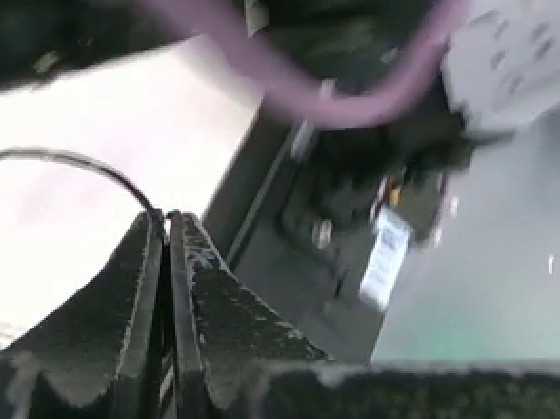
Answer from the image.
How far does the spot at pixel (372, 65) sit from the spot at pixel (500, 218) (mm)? ~480 millimetres
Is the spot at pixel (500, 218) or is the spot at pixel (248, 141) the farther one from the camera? The spot at pixel (500, 218)
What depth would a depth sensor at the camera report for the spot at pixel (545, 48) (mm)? ~421 millimetres
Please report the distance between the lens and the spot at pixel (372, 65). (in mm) ~254 millimetres
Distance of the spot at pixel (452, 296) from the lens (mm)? ~649 millimetres
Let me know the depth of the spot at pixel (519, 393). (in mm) ~35 millimetres
